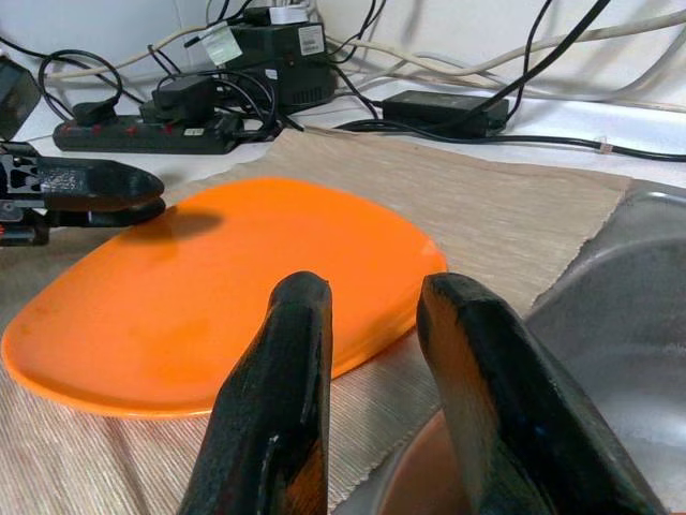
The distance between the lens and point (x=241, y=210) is 32.2 cm.
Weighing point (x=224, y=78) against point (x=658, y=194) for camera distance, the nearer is point (x=658, y=194).
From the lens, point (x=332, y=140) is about 49.1 cm away.
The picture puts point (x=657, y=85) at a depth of 37.3 cm.
